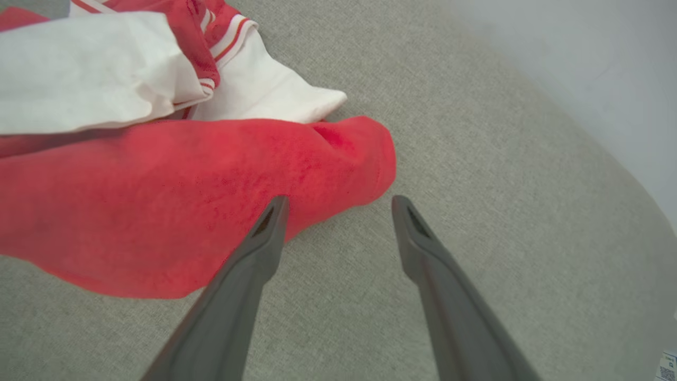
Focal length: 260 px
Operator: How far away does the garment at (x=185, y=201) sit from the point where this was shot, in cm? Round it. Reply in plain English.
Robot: The camera is separated from the garment at (x=185, y=201) by 10 centimeters.
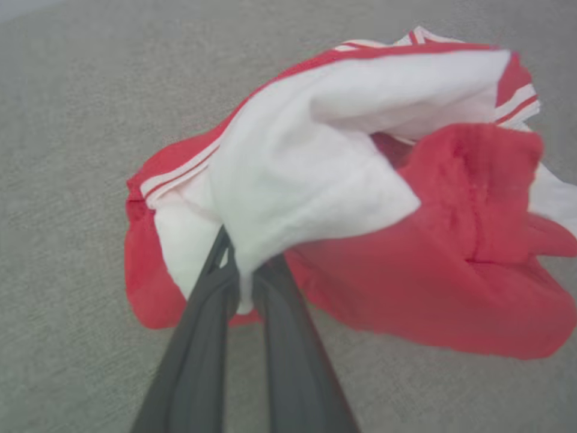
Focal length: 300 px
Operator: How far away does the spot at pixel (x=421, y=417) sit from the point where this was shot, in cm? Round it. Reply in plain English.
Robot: The camera is separated from the spot at pixel (x=421, y=417) by 15 centimeters.
